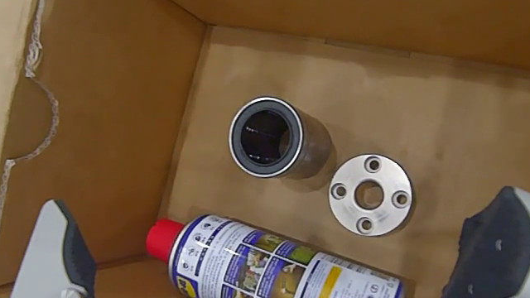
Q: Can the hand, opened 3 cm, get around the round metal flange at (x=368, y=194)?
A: no
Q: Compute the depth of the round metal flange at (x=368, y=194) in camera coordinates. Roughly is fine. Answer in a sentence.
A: The round metal flange at (x=368, y=194) sits about 28 cm away.
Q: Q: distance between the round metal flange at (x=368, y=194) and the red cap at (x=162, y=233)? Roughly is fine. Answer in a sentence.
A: I get 16 cm.
